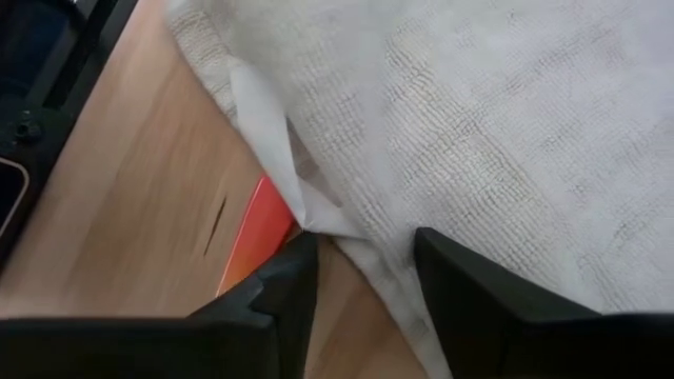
Depth-wise, along the approach, the white towel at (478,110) lies in front of the fingers by 1.2 cm.
Relative to where the gripper currently aims, the white towel lies 3.4 cm right and 4.1 cm up.
